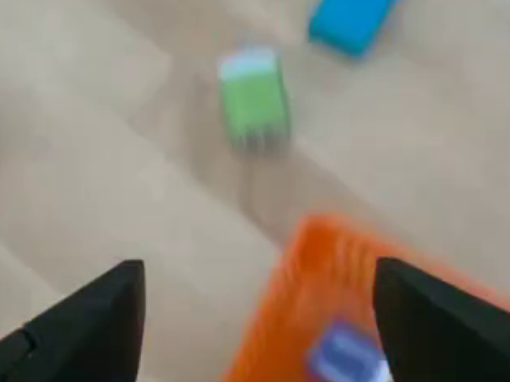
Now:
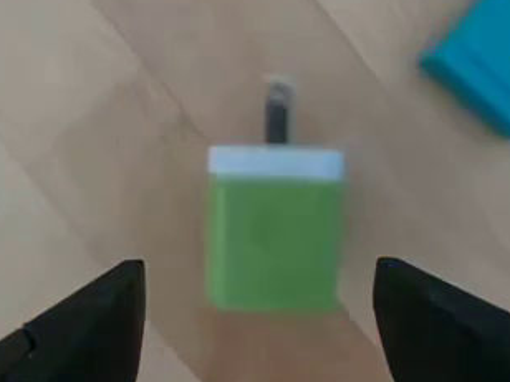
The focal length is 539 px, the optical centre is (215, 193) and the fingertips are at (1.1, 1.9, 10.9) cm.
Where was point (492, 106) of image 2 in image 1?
[340, 38]
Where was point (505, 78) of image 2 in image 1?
[342, 24]
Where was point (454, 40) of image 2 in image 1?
[319, 15]
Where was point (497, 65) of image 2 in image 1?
[337, 20]
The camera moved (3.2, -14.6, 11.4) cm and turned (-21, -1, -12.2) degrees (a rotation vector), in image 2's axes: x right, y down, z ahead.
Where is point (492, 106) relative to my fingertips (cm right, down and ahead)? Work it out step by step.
Match in image 1: (340, 38)
Lens distortion: small
With the camera's turn undone = (340, 38) rotated by (21, 1, 12.2) degrees = (435, -173)
Shift in y = -173 - 106 = -279 px
Pixels from centre = -173 - 193 = -366 px
Depth = (focal length * move down - pixels from centre * move ahead) / shift = (539 * (-14.6) - (-366) * 11.4) / (-279) = (-7869.4 - (-4172.4)) / (-279) = -3697 / (-279) = 13.3 cm
Right of the camera = (x - centre x) * depth / focal length = (492 - 215) * 13.3 / 539 = 6.8 cm
Down from the camera = (y - centre y) * depth / focal length = (106 - 193) * 13.3 / 539 = -2.1 cm
Offset = (right, down, depth) - fingertips = (6.8, -2.1, 13.3) - (1.1, 1.9, 10.9) = (5.7, -4.0, 2.4) cm
Would the fingertips close on that exact spot? no
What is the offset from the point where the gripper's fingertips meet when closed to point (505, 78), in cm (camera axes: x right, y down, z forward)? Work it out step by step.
Match in image 1: (342, 24)
Lens distortion: small
With the camera's turn undone = (342, 24) rotated by (21, 1, 12.2) degrees = (443, -192)
Shift in y = -192 - 78 = -270 px
Pixels from centre = -192 - 193 = -385 px
Depth = (focal length * move down - pixels from centre * move ahead) / shift = (539 * (-14.6) - (-385) * 11.4) / (-270) = (-7869.4 - (-4389)) / (-270) = -3480.4 / (-270) = 12.9 cm
Right of the camera = (x - centre x) * depth / focal length = (505 - 215) * 12.9 / 539 = 6.9 cm
Down from the camera = (y - centre y) * depth / focal length = (78 - 193) * 12.9 / 539 = -2.8 cm
Offset = (right, down, depth) - fingertips = (6.9, -2.8, 12.9) - (1.1, 1.9, 10.9) = (5.8, -4.7, 2.0) cm
Would the fingertips close on that exact spot? no
